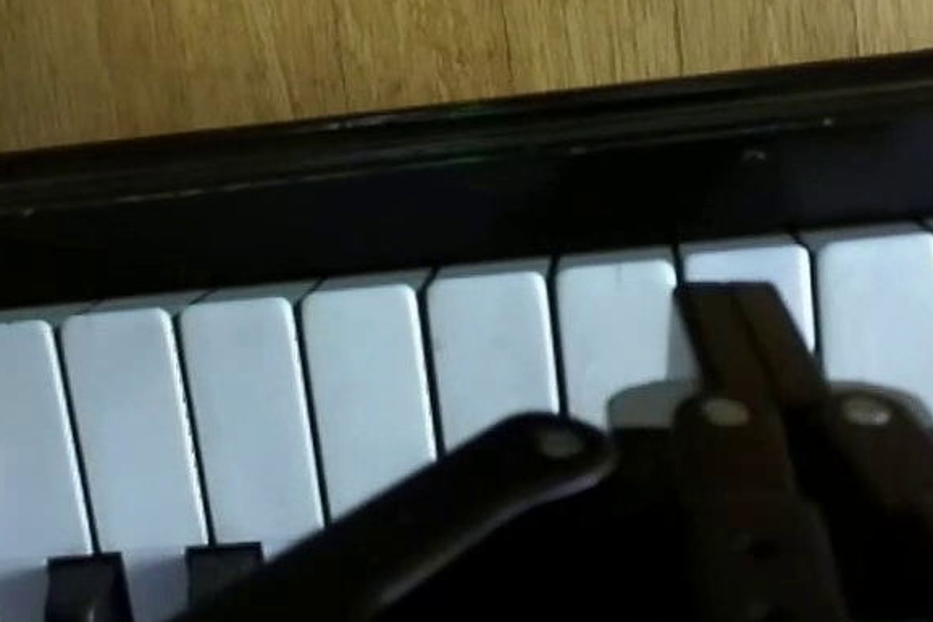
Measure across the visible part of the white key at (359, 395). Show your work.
True size ≈ 2.2 cm
Endpoints: (310, 398), (426, 391)
Size in pixels = √((426 - 310)² + (398 - 391)²) = 116 px
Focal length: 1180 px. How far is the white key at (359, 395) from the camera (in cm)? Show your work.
Distance from the camera = focal length · true size / size in pixels = 1180 · 2.2 / 116 = 22.4 cm
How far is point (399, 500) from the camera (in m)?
0.112
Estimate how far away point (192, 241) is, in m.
0.236
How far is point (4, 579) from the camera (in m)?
0.236
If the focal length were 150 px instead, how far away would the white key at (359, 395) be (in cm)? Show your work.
Distance from the camera = focal length · true size / size in pixels = 150 · 2.2 / 116 = 2.8 cm
